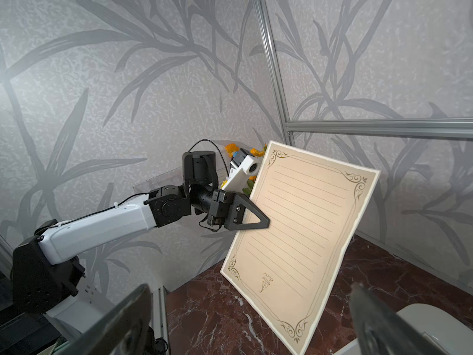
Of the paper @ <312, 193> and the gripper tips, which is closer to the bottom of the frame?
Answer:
the gripper tips
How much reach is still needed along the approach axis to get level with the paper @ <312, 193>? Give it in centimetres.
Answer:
20.5
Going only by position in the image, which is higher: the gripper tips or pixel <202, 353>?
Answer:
the gripper tips
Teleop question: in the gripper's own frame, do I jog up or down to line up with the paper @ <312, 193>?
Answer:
down
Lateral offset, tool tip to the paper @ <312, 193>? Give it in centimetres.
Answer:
right by 9.4
